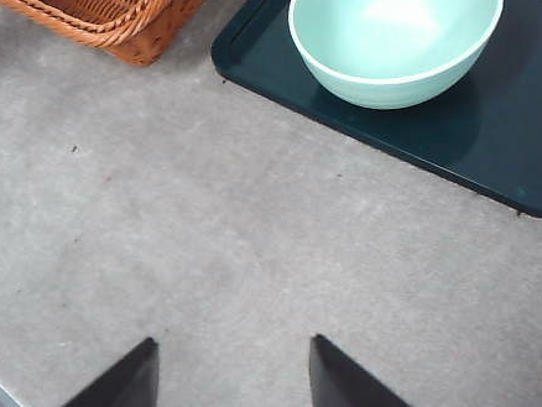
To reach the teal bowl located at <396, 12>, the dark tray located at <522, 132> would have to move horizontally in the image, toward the left.
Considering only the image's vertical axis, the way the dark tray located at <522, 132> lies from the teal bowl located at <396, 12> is down.
